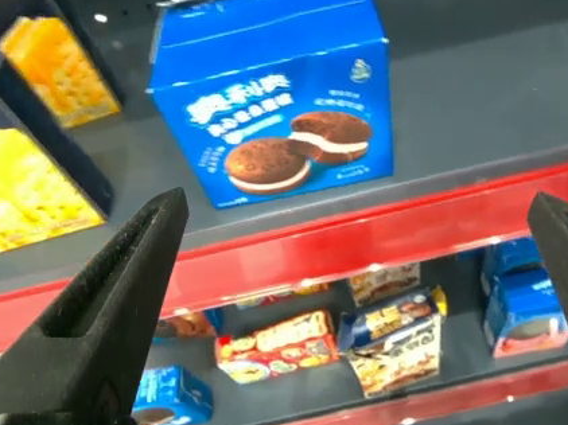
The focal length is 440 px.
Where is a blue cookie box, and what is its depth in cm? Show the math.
Pixel: (271, 55)
Edge pixels: (163, 114), (387, 69)
Size in pixels = sqrt((387 - 163)**2 + (114 - 69)**2) = 228 px
Actual size ~ 11.2 cm
Depth = focal length * actual size / size in pixels = 440 * 11.2 / 228 = 21.6 cm
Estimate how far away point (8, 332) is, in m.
0.282
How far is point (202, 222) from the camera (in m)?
0.273
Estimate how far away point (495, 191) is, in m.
0.257
